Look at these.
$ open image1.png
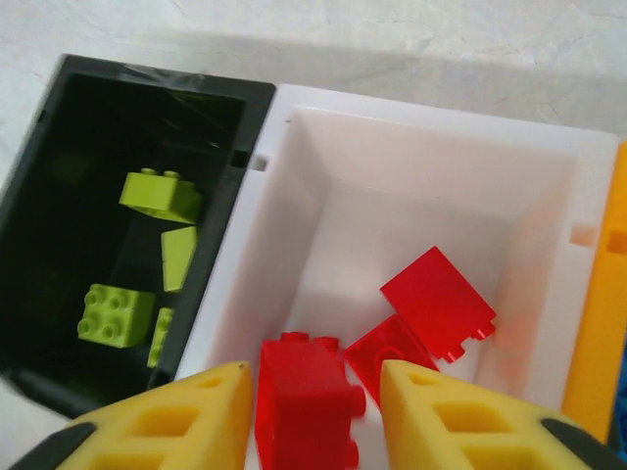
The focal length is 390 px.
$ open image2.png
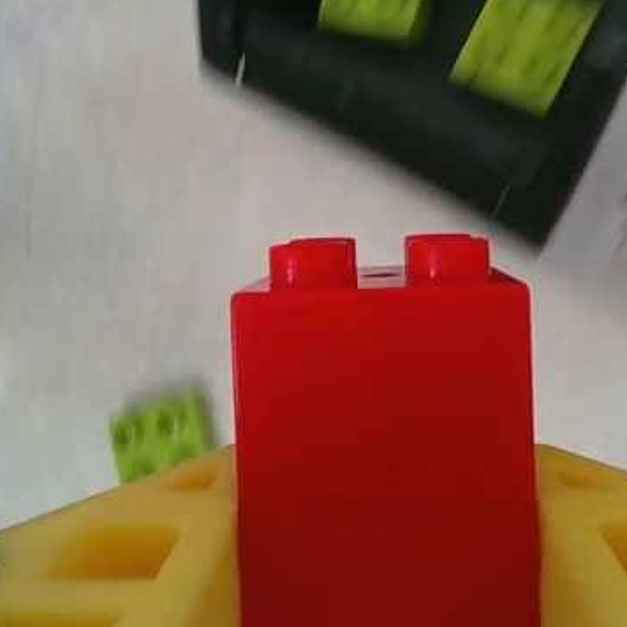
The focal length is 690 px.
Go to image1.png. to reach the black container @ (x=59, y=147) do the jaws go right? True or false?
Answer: false
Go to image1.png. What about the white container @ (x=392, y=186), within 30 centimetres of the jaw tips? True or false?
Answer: true
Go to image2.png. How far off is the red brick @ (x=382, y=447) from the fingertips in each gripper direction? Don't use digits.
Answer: zero centimetres left, two centimetres up, one centimetre back
